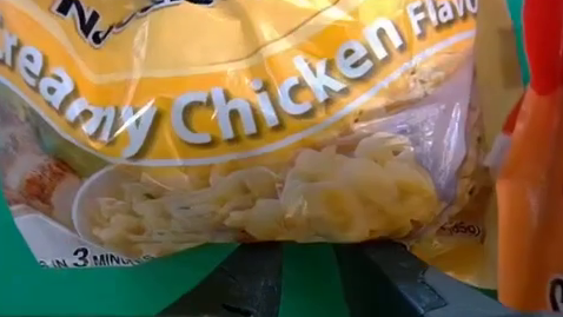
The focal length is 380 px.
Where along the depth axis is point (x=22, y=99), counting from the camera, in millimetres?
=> Roughly 85 mm.
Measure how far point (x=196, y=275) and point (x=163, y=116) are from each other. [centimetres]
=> Somewhere around 5.3 cm.
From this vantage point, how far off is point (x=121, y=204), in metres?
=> It's roughly 0.089 m from the lens.
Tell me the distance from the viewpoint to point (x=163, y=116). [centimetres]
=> It's roughly 8.2 cm from the lens.
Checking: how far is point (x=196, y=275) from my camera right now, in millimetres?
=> Somewhere near 113 mm.
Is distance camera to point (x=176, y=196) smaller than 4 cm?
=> nope
